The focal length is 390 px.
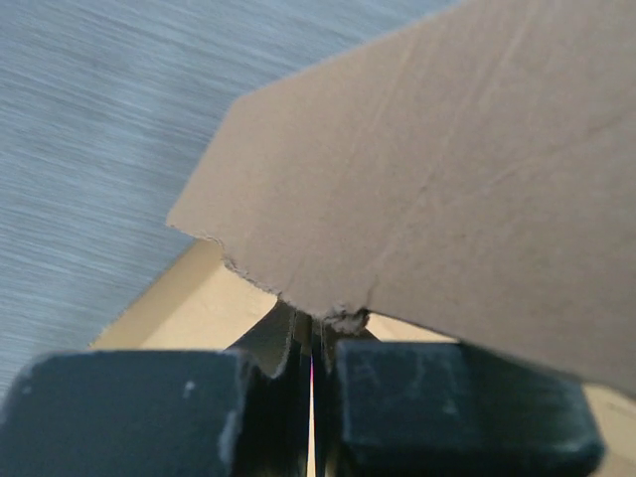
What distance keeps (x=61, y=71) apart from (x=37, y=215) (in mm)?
112

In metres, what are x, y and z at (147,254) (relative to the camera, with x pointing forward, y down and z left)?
(0.313, 0.011, 0.138)

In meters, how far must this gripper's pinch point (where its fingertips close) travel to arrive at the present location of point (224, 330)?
0.17

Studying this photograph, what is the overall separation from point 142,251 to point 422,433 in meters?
0.32

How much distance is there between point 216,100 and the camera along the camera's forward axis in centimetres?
32.1

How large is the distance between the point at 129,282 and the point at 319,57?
24.7cm

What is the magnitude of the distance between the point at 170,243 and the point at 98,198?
0.212 feet

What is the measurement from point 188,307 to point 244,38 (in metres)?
0.23

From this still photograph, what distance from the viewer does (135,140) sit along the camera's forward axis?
30.9cm

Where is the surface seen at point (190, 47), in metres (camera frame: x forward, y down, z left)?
(0.315, -0.158, 0.105)

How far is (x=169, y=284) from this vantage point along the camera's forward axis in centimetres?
30.1

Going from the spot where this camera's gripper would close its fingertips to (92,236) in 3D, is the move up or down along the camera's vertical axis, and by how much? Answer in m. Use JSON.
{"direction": "up", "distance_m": 0.022}

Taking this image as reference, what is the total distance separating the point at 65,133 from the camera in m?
0.30

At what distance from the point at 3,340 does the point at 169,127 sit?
0.676ft

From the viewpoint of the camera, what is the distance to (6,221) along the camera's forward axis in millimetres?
292

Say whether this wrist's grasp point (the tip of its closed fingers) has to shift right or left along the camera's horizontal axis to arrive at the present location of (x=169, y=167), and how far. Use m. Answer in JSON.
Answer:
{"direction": "left", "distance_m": 0.118}

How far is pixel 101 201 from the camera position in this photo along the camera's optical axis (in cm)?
30.5

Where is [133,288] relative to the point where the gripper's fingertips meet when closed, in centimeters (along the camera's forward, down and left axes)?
(16.2, 2.0, 14.5)

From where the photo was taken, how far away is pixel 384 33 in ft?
1.14

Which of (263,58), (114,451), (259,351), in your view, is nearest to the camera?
(114,451)

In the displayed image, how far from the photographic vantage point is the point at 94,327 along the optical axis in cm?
30.6

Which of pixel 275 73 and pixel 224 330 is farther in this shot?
pixel 275 73

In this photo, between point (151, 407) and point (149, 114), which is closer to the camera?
point (151, 407)

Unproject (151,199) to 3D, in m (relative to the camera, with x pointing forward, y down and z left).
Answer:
(0.312, -0.033, 0.134)

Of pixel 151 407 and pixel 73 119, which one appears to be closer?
pixel 151 407

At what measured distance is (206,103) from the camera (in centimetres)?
31.9

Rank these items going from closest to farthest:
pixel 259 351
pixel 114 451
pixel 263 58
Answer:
pixel 114 451 < pixel 259 351 < pixel 263 58
